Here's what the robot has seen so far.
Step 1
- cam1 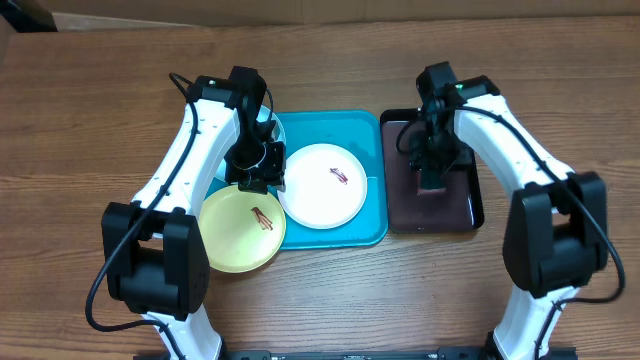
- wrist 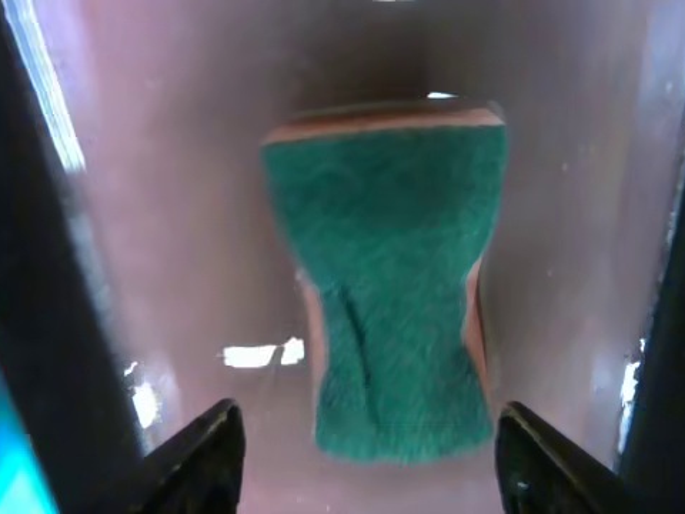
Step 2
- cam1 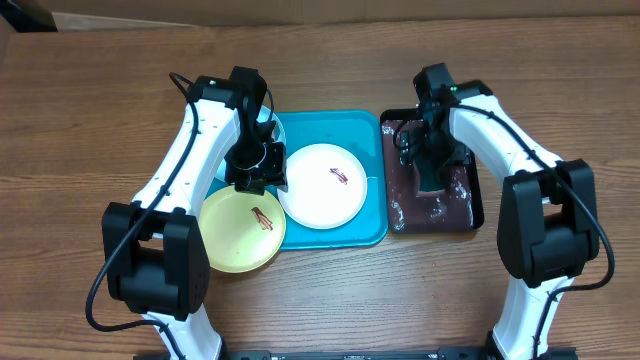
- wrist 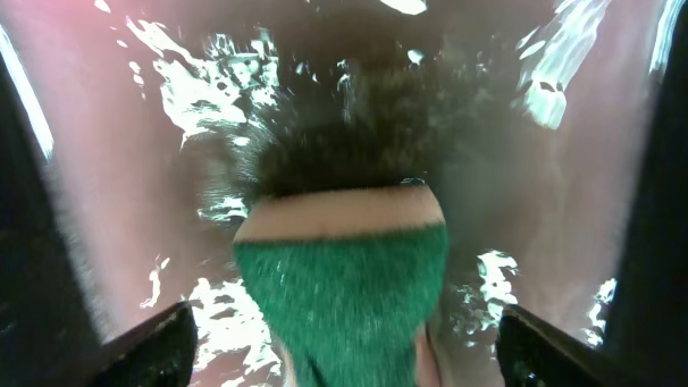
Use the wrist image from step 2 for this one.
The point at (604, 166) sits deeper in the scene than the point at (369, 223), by 2.3 centimeters.
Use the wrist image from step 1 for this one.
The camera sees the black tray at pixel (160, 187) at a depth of 12.9 centimeters.
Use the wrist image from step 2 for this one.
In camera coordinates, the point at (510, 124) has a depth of 10.4 centimeters.
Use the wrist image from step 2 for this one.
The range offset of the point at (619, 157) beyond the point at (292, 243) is 2.4 centimeters.
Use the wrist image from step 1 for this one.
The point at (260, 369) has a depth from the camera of 15.2 centimeters.
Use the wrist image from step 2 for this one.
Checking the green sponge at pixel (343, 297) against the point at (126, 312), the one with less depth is the green sponge at pixel (343, 297).
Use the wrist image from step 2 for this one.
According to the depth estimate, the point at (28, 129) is 10.1 centimeters from the camera.
